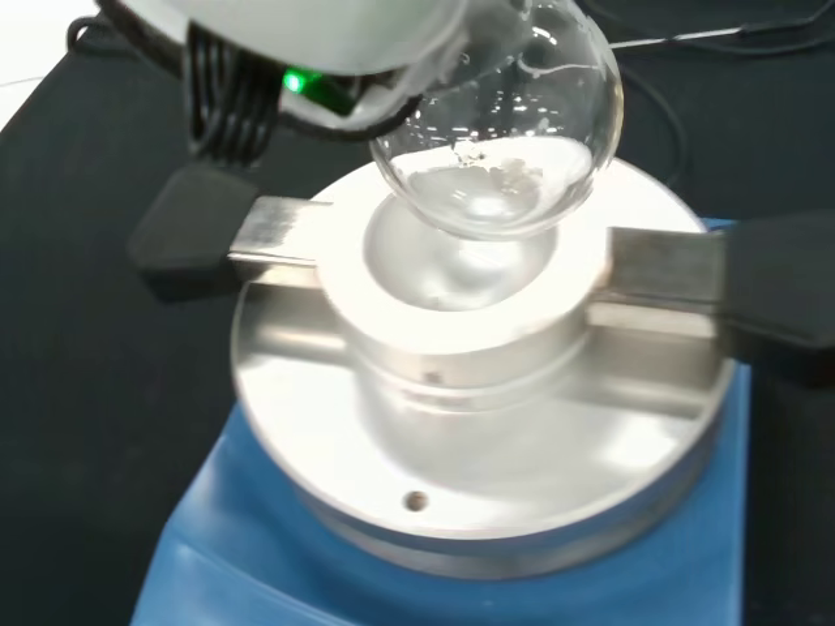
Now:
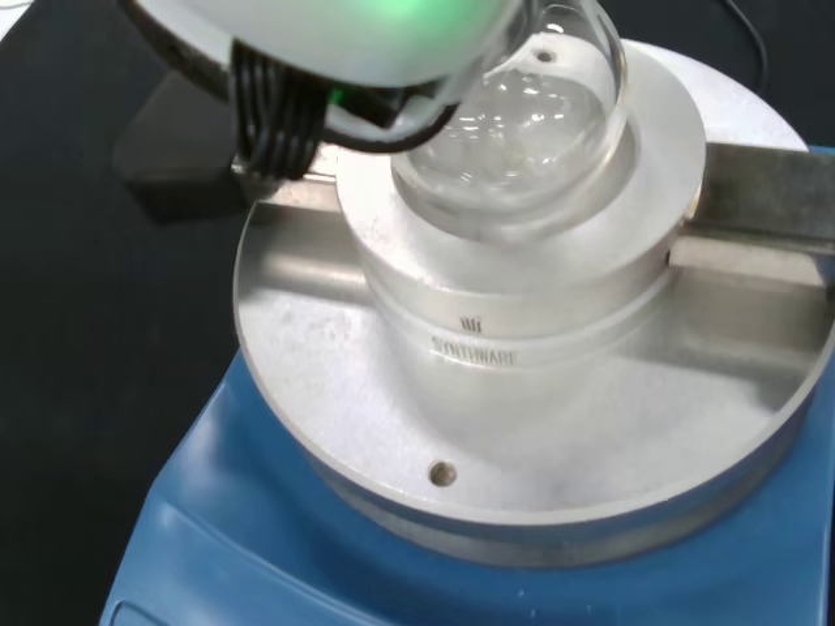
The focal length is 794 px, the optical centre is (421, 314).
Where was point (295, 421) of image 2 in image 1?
[291, 464]
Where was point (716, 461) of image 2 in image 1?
[634, 479]
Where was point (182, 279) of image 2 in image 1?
[174, 346]
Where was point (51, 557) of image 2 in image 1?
[64, 603]
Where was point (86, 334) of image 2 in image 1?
[88, 399]
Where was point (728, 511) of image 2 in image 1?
[652, 524]
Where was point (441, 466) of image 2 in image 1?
[415, 495]
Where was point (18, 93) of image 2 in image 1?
[15, 180]
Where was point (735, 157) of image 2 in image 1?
[631, 238]
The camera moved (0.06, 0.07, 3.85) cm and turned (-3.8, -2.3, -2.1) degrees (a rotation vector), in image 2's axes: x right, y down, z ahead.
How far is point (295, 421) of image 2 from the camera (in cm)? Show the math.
In image 1: (291, 464)
Lens distortion: small
Without the rotation = (291, 464) rotated by (3.8, 2.3, 2.1) degrees = (320, 405)
Shift in x = 320 − 295 = 25 px
Pixels from centre = 320 − 421 = -101 px
Depth = (focal length × move right − pixels from centre × move ahead) ÷ shift = (794 × 0.06 − (-101) × 3.85) ÷ 25 = (47.64 − (-388.85)) ÷ 25 = 436.49 ÷ 25 = 17.5 cm
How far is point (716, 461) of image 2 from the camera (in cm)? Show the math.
In image 1: (634, 479)
Lens distortion: small
Without the rotation = (634, 479) rotated by (3.8, 2.3, 2.1) degrees = (661, 435)
Shift in x = 661 − 716 = -55 px
Pixels from centre = 661 − 421 = 240 px
Depth = (focal length × move right − pixels from centre × move ahead) ÷ shift = (794 × 0.06 − 240 × 3.85) ÷ (-55) = (47.64 − 924) ÷ (-55) = -876.36 ÷ (-55) = 15.9 cm
